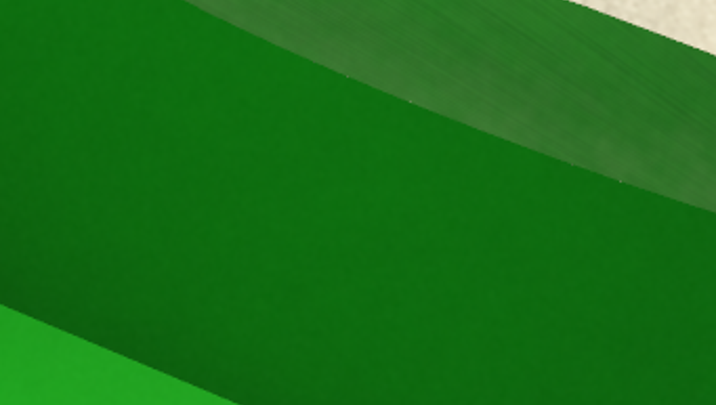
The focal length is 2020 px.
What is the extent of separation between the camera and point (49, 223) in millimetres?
631

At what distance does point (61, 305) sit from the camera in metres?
0.644

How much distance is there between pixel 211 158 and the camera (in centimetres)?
56.4

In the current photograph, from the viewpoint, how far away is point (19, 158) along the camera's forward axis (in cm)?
62.8

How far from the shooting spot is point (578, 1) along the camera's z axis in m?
0.216

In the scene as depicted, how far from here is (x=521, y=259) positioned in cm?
49.6

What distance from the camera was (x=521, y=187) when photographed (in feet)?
1.596
